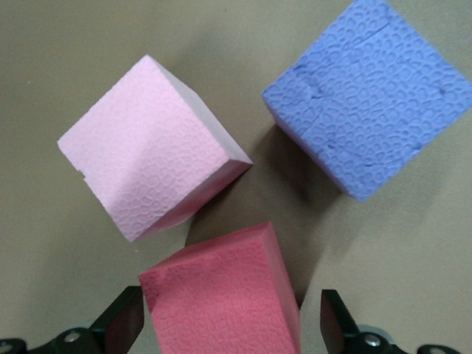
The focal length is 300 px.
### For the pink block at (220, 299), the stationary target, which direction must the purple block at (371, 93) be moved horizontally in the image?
Left

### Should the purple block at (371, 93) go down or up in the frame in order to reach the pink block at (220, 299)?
Down

